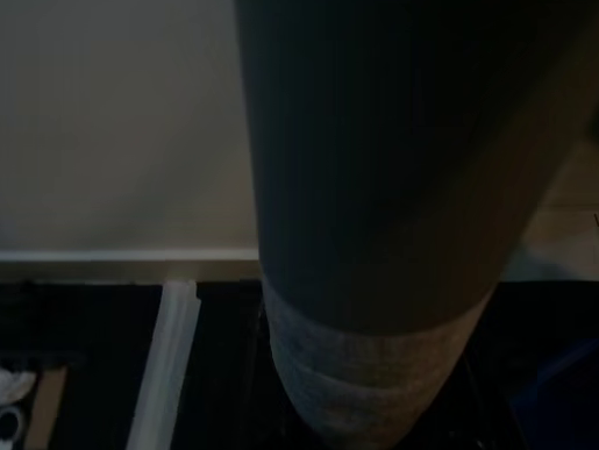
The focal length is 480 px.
Tell me the distance from the viewpoint to the spot at [51, 426]. In m, please.
0.75
Give me the range from the camera to the spot at [44, 356]. In m, please.
0.80
Which is further off, the spot at [182, 314] or the spot at [419, 273]?
spot at [182, 314]
The spot at [166, 291] vs the spot at [322, 431]: how much deeper into the scene is the first? In m, please.
0.79
Work out how far the spot at [48, 414] is from the camera's viewpoint. In m, please.
0.76
